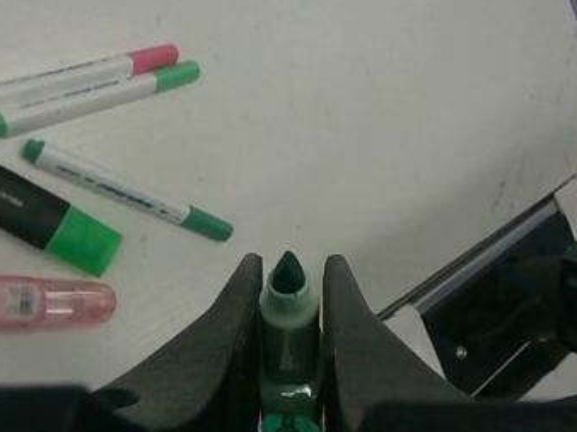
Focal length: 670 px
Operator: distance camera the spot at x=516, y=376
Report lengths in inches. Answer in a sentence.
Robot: The range from the camera to the spot at x=516, y=376 is 21.0 in.
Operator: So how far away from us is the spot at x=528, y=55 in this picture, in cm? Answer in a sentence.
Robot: Seen from the camera, the spot at x=528, y=55 lies at a depth of 59.8 cm.
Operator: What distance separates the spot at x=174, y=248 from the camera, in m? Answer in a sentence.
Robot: Seen from the camera, the spot at x=174, y=248 lies at a depth of 0.385 m.
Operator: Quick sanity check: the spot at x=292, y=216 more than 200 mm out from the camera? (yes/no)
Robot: Yes.
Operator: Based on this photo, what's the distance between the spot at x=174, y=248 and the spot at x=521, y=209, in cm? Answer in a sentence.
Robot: The segment joining the spot at x=174, y=248 and the spot at x=521, y=209 has a length of 32.3 cm.
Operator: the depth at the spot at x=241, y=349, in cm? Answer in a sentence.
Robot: The range from the camera to the spot at x=241, y=349 is 9.4 cm.
